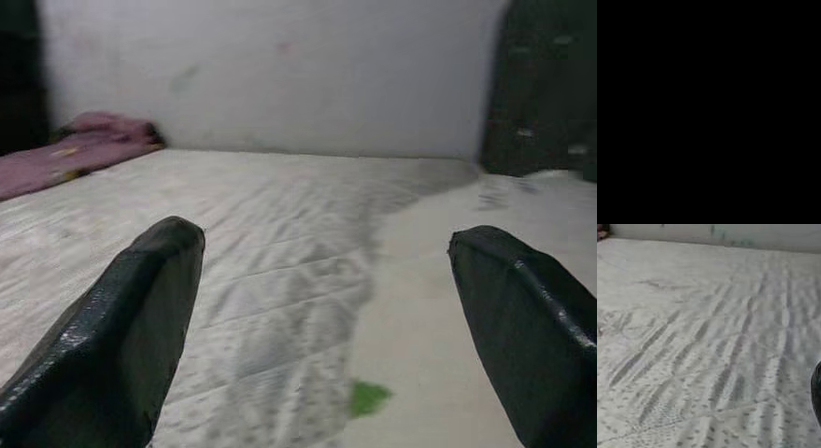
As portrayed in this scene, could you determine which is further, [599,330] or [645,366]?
[599,330]

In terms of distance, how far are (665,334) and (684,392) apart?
19.8cm

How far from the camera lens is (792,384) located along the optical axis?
584 mm

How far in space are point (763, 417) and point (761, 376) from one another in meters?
0.106

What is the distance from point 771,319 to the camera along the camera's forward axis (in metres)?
0.824

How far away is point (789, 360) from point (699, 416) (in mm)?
220

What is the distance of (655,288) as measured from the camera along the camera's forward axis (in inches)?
38.37

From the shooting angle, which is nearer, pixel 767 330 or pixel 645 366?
pixel 645 366

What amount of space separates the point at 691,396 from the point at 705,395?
0.019m

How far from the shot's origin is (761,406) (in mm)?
525

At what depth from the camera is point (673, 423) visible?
47.4 cm

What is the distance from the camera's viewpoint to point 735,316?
823 mm

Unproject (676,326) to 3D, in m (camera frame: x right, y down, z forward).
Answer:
(-0.061, -0.018, 0.758)

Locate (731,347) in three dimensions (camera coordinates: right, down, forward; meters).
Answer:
(0.035, 0.019, 0.682)

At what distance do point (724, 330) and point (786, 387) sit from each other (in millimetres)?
210

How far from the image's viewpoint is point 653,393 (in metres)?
0.533

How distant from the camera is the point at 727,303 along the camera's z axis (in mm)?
895

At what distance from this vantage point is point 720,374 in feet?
1.953

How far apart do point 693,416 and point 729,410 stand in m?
0.048

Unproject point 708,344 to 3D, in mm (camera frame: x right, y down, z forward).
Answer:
(-3, 14, 689)
